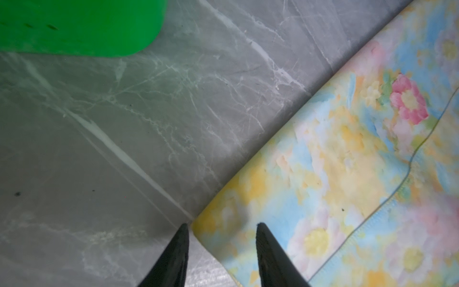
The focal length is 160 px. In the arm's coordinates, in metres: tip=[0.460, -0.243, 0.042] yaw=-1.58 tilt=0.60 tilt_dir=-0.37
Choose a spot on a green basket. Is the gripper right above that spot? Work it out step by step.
Green basket: pixel (122, 28)
Where the gripper would land: (218, 224)
Gap right in the image: about -0.053 m
Gap up in the image: about 0.101 m
Image right, in the arm's axes = (cos(yaw), sin(yaw)) = (cos(-1.58), sin(-1.58)) = (-0.009, -1.000)
Image up, in the arm's axes = (-sin(yaw), cos(yaw)) = (1.000, -0.009)
Move = gap right * image right + gap up * image up = -0.053 * (-0.009, -1.000) + 0.101 * (1.000, -0.009) = (0.101, 0.052) m
Target = tip + move = (0.460, -0.243) + (0.101, 0.052) = (0.561, -0.191) m
Length of the move = sqrt(0.101^2 + 0.052^2) = 0.114 m
Lined up (within 0.02 m)? 0.114 >= 0.02, so no
